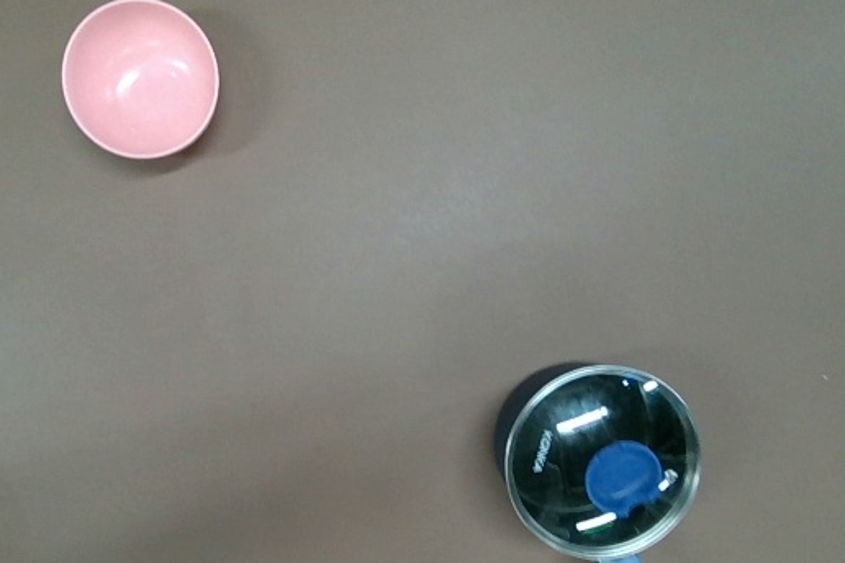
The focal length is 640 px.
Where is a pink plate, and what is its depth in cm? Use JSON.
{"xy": [141, 74], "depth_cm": 58.7}
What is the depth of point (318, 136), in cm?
59.9
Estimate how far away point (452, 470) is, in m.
0.637
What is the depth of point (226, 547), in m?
0.643
